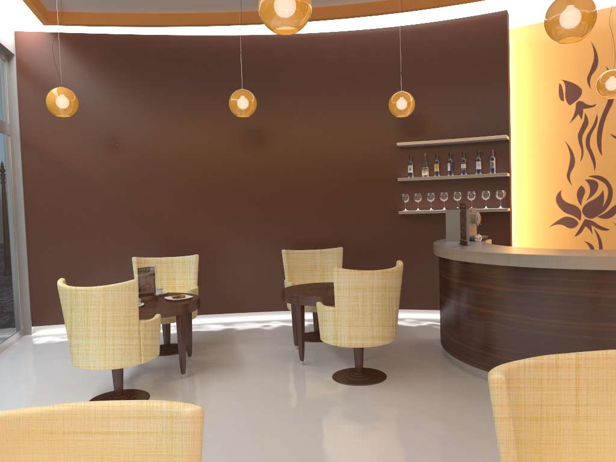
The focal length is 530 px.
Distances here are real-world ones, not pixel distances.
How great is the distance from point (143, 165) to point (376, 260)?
3313 millimetres

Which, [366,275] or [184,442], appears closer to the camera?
[184,442]

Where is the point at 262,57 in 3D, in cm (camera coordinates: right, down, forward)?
(-60, -230, 708)

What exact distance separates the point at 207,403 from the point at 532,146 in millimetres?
5369

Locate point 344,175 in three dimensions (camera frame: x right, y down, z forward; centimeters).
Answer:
(49, -74, 712)

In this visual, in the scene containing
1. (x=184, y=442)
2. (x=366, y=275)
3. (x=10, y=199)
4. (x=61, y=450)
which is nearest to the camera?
(x=184, y=442)

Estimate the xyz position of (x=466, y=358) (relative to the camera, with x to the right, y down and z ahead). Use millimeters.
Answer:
(1394, 1124, 4693)

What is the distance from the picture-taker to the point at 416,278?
277 inches

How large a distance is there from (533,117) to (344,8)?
9.39 feet

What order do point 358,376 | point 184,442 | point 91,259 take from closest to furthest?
point 184,442, point 358,376, point 91,259

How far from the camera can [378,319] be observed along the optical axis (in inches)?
172

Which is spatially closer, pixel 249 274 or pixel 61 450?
pixel 61 450

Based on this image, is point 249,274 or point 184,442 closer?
point 184,442

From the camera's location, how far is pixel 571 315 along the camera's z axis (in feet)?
12.9

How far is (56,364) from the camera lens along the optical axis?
5.39 m

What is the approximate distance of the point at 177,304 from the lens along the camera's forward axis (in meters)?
4.80

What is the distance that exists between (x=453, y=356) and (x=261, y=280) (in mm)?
3066

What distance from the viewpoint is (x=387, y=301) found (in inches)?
173

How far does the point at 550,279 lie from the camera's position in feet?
13.2

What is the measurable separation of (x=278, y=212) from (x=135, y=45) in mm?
2844

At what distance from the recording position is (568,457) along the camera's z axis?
181 centimetres

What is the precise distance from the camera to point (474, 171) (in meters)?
6.71

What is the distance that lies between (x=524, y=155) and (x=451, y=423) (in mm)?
4630
